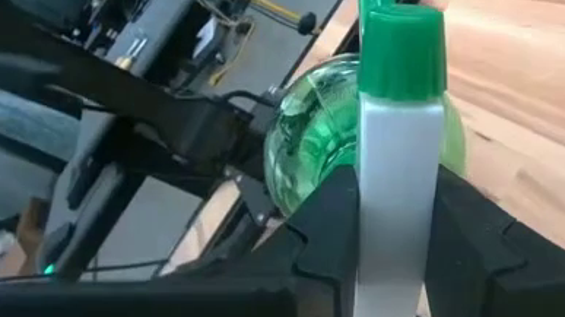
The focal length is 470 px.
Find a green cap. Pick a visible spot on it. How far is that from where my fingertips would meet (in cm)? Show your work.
Where the fingertips would meet: pixel (386, 184), depth ≈ 10.9 cm
Green cap: pixel (400, 70), depth ≈ 8.1 cm
Forward = object depth - fingertip depth = 8.1 - 10.9 = -2.8 cm
Right of the fingertips ≈ 0.0 cm
Down from the fingertips ≈ -2.4 cm
Straight-line distance = √(forward² + right² + down²) = √((-2.8)² + 0.0² + (-2.4)²) = 3.7 cm
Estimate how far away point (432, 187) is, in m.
0.088
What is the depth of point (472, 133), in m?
0.417
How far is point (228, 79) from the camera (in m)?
3.581
